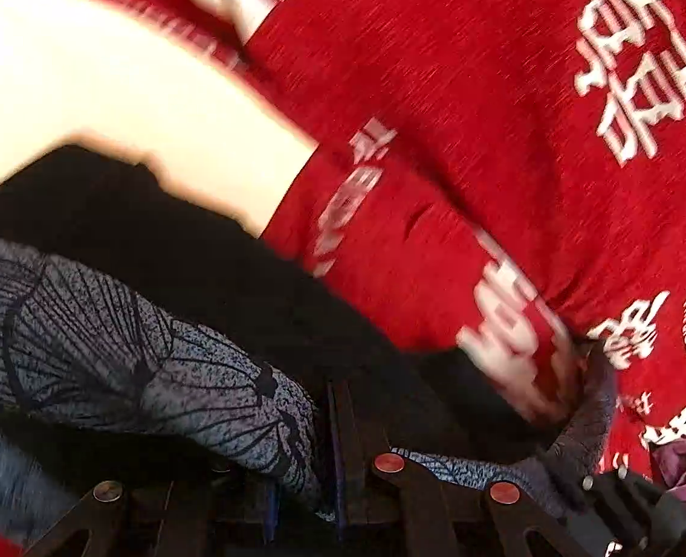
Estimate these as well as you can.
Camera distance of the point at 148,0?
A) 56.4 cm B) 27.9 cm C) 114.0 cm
B)

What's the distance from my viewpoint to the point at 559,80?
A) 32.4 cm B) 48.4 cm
A)

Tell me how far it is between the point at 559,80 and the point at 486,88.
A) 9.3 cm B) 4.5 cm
A)

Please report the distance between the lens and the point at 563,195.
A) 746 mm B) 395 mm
B)

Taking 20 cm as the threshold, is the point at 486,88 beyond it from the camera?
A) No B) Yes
B)

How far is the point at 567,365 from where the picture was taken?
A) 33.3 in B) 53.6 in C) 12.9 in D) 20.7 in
D)

